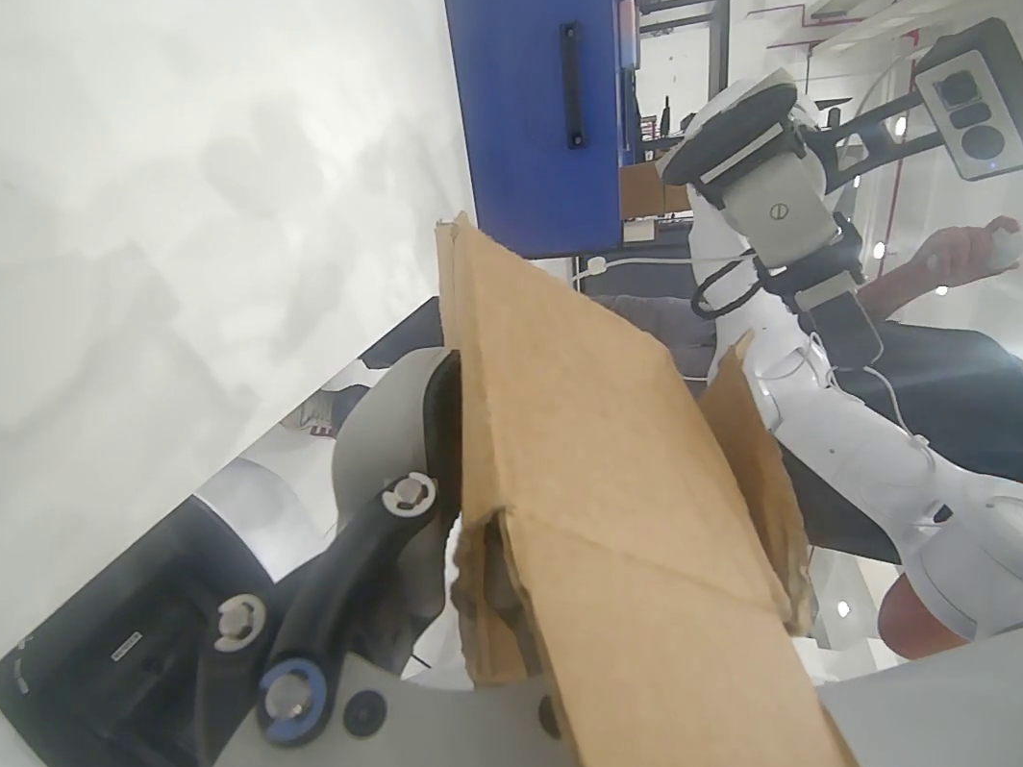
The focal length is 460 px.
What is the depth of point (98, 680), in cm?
52.1
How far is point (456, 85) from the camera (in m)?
0.54
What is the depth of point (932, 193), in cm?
518.6
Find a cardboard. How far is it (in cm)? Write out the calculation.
Position in the image: (641, 193)
Edge pixels: (649, 161), (656, 215)
Apparent size = sqrt((656 - 649)**2 + (215 - 161)**2) = 54 px
Real size ~ 8.5 cm
Depth = focal length * real size / apparent size = 460 * 8.5 / 54 = 72.4 cm
